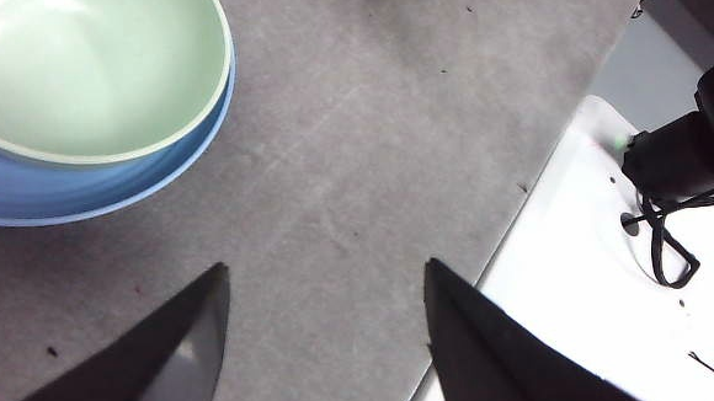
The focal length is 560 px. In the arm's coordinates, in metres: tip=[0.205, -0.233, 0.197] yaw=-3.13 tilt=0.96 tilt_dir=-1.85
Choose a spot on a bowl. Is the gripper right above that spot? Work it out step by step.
Bowl: pixel (68, 25)
Where the gripper would land: (188, 388)
Error right in the picture ≈ -0.090 m
Error up in the picture ≈ 0.168 m
Picture right, in the arm's axes = (cos(yaw), sin(yaw)) = (cos(-3.13), sin(-3.13)) = (-1.000, -0.012)
Picture up, in the arm's axes = (-sin(yaw), cos(yaw)) = (0.012, -1.000)
Move = error right × picture right + error up × picture up = -0.090 × (-1.000, -0.012) + 0.168 × (0.012, -1.000) = (0.092, -0.167) m
Target = tip + move = (0.205, -0.233) + (0.092, -0.167) = (0.297, -0.400) m
Distance to move = √(0.092² + (-0.167)²) = 0.191 m
Lined up (within 0.02 m)? 0.191 ≥ 0.02, so no
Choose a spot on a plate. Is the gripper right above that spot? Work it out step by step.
Plate: pixel (0, 186)
Where the gripper would land: (188, 388)
Error right in the picture ≈ -0.094 m
Error up in the picture ≈ 0.069 m
Picture right, in the arm's axes = (cos(yaw), sin(yaw)) = (cos(-3.13), sin(-3.13)) = (-1.000, -0.012)
Picture up, in the arm's axes = (-sin(yaw), cos(yaw)) = (0.012, -1.000)
Move = error right × picture right + error up × picture up = -0.094 × (-1.000, -0.012) + 0.069 × (0.012, -1.000) = (0.095, -0.068) m
Target = tip + move = (0.205, -0.233) + (0.095, -0.068) = (0.300, -0.301) m
Distance to move = √(0.095² + (-0.068)²) = 0.117 m
Lined up (within 0.02 m)? 0.117 ≥ 0.02, so no
